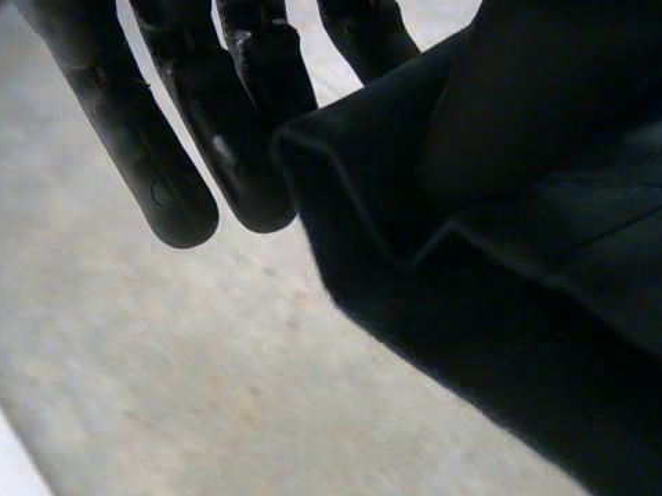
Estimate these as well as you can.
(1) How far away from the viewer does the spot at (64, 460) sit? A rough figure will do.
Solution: ~76 centimetres
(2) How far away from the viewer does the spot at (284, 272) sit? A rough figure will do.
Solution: ~79 centimetres
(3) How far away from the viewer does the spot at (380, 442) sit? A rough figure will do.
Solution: ~68 centimetres
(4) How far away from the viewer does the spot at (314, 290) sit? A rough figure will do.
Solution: ~77 centimetres
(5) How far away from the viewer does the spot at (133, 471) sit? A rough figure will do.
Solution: ~73 centimetres
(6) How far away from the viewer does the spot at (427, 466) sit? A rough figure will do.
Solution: ~66 centimetres
